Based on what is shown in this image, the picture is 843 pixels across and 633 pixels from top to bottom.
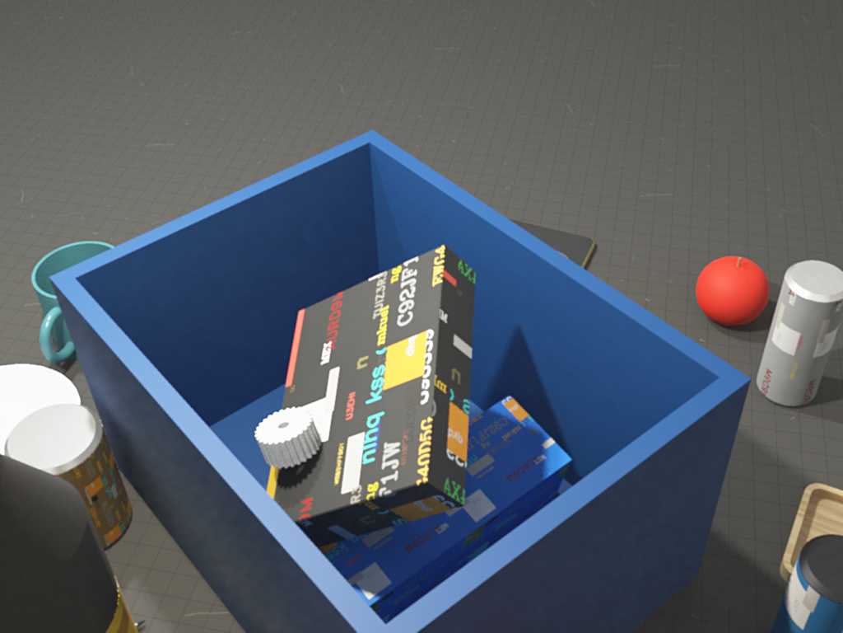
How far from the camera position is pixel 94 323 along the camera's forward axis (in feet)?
2.316

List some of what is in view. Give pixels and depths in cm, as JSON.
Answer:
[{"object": "gear", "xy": [288, 438], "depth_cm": 67.9}, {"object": "can", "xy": [802, 333], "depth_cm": 86.1}]

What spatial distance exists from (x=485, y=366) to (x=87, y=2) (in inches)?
41.99

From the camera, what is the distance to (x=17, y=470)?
1.755ft

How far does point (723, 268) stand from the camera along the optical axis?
3.198 ft

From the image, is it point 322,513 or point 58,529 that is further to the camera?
point 322,513

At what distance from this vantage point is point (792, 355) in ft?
2.887

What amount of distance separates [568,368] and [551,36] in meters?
0.817

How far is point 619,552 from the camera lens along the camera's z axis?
2.151 ft

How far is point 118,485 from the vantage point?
81.9 centimetres

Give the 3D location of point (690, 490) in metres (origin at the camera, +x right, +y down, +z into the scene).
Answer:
(0.181, 0.117, 0.683)

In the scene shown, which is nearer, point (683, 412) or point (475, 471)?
point (683, 412)

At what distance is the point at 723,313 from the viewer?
97.3 centimetres

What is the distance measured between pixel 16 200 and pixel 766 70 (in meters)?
0.986

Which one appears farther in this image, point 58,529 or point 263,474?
point 263,474

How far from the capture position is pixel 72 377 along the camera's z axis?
97.9cm

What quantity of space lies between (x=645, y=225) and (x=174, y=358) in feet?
1.813

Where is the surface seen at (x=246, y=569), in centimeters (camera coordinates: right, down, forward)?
(-11.5, 16.6, 66.5)
